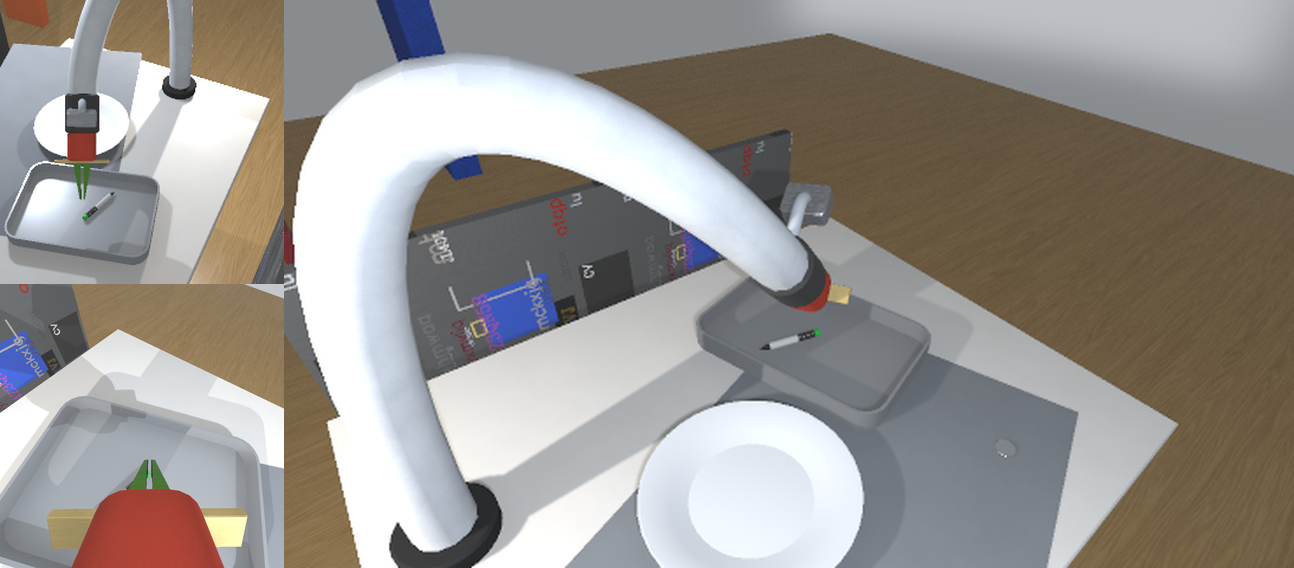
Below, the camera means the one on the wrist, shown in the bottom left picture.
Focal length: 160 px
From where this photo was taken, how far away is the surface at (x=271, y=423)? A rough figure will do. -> 26 cm or so.
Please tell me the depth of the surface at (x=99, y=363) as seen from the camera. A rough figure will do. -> About 32 cm from the camera.
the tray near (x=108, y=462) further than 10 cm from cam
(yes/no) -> yes
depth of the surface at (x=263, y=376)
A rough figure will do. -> It's about 167 cm away.
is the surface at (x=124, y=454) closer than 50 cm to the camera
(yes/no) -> yes
